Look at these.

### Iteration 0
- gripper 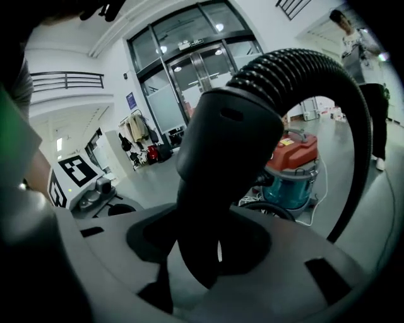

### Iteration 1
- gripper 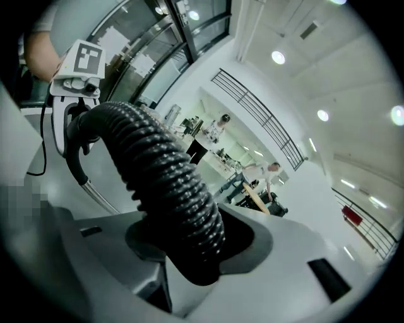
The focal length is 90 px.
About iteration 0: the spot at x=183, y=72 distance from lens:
2.06 meters.
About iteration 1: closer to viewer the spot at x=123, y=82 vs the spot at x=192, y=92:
The spot at x=123, y=82.
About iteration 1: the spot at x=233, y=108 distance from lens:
3.74 meters.
